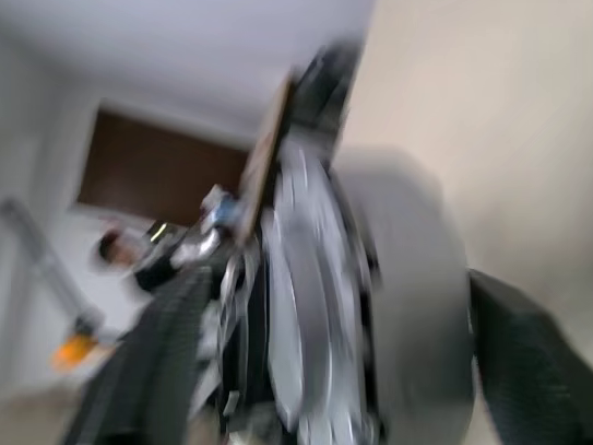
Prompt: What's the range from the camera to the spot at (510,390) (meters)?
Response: 0.079 m

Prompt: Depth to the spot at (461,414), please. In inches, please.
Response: 3.3 in

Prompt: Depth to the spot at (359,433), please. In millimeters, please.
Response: 78 mm

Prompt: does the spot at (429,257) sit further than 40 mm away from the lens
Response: Yes

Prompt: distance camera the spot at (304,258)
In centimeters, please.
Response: 9.5 cm

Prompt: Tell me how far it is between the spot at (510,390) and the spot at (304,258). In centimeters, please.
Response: 4.6 cm

